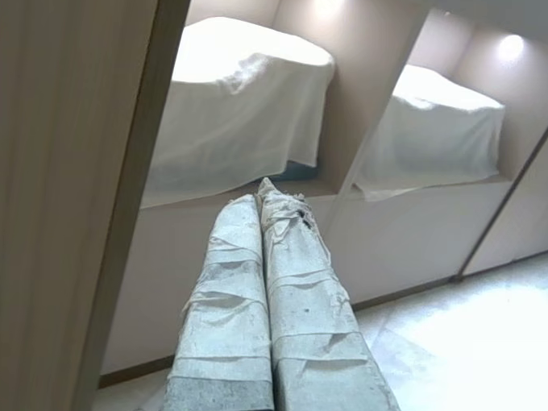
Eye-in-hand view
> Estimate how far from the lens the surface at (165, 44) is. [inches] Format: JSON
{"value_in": 8.2}
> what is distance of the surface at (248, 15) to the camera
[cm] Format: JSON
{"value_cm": 109.2}
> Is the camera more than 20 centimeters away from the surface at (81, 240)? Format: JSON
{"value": true}
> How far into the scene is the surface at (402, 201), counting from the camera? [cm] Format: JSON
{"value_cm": 127.2}
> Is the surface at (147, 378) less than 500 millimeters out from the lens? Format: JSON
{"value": false}
